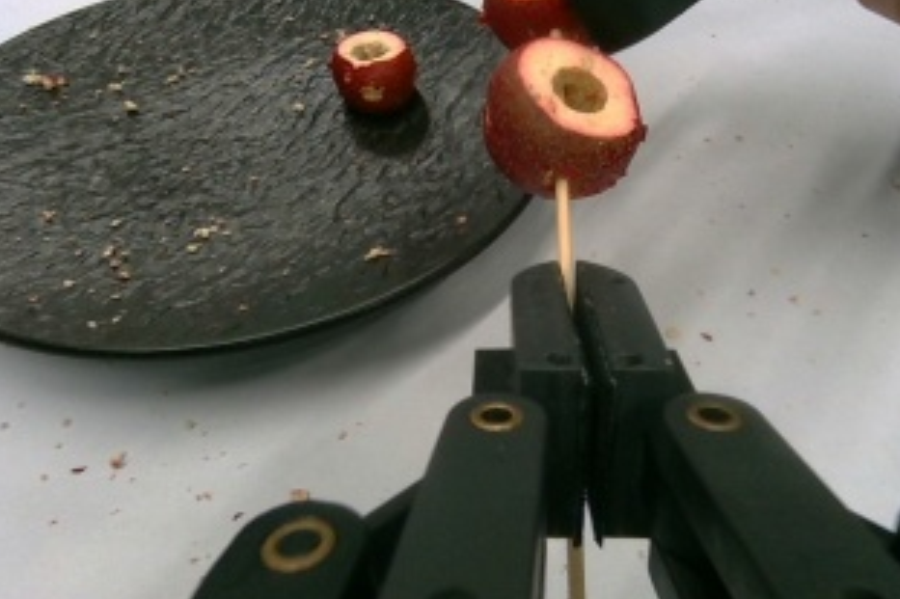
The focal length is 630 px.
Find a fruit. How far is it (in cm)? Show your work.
Pixel: (559, 114)
Opposite edges: (484, 118), (640, 118)
Size in the image = 640 - 484 = 156 px
Real size: about 2.5 cm
Depth = focal length * real size / size in the image = 630 * 2.5 / 156 = 10.1 cm
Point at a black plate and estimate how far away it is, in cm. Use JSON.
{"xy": [169, 230], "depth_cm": 18.6}
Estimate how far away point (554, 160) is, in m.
0.10
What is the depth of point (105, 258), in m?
0.17
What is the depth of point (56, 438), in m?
0.15
